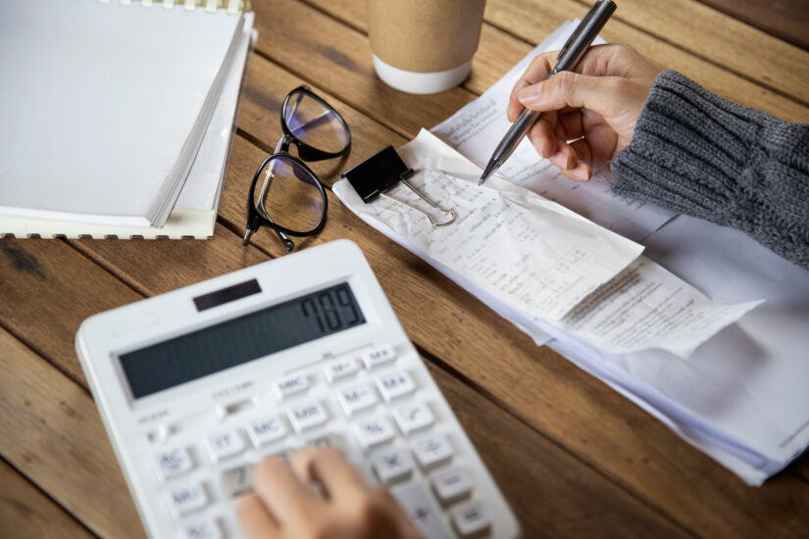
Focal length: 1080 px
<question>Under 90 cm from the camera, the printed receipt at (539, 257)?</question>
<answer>yes</answer>
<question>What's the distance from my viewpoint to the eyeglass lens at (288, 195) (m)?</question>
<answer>0.616 m</answer>
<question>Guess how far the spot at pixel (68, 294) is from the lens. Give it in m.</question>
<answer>0.571 m</answer>
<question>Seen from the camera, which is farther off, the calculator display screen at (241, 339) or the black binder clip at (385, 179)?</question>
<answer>the black binder clip</answer>
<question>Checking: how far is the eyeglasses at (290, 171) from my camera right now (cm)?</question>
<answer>61.7 cm</answer>
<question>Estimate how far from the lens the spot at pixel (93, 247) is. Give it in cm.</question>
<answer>59.0 cm</answer>
